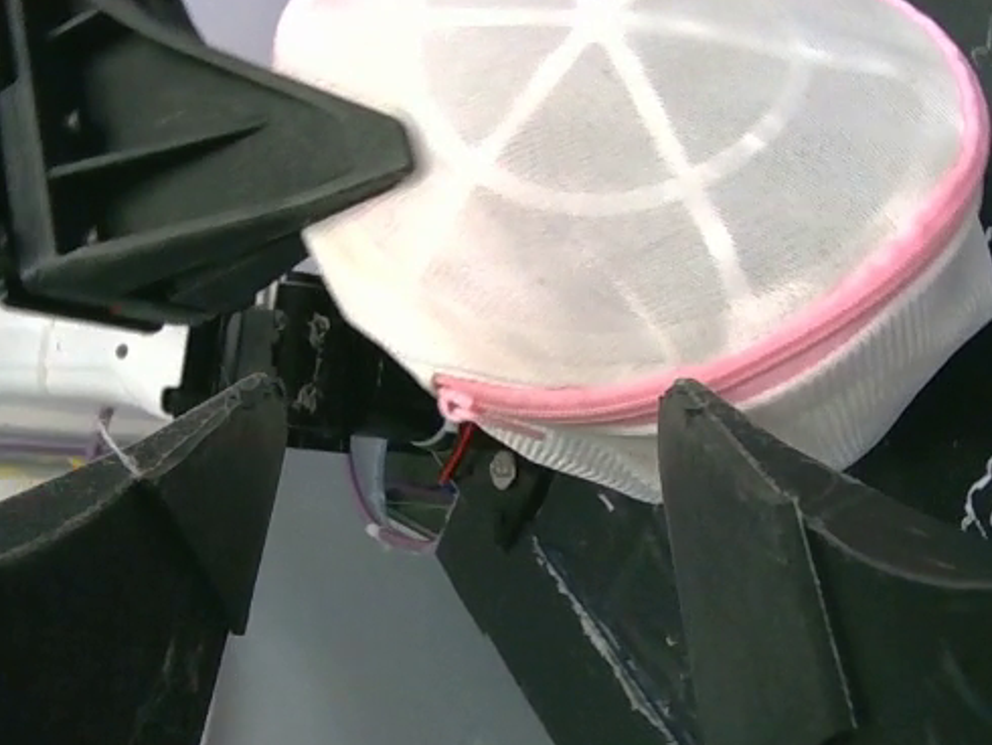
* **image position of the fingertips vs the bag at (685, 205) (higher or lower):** Lower.
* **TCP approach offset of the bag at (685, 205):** 0.040 m.
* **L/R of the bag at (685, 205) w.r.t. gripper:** Right.
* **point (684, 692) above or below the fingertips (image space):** Below.
